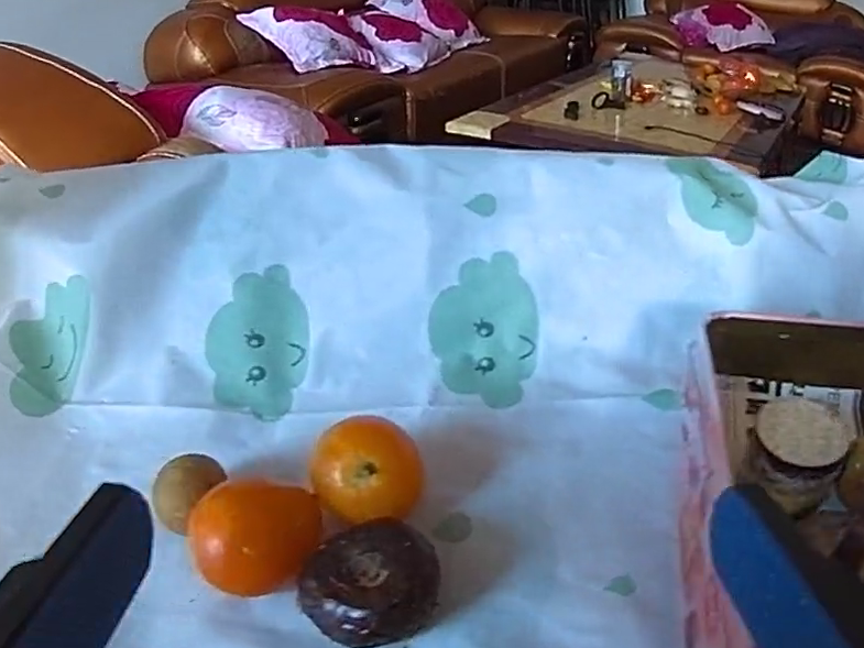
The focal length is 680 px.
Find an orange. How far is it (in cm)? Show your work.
Pixel: (365, 470)
Edge pixels: (311, 475), (421, 462)
Apparent span = sqrt((421 - 311)**2 + (475 - 462)**2) = 111 px
Real span ~ 3.3 cm
Depth = focal length * real span / apparent span = 680 * 3.3 / 111 = 20.2 cm
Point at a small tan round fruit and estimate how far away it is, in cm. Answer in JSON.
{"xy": [187, 475], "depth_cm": 19.5}
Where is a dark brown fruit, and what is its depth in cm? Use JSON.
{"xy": [371, 584], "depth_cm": 16.0}
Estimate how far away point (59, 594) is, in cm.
7.2
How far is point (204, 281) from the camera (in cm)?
27.7
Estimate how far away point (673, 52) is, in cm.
312.2
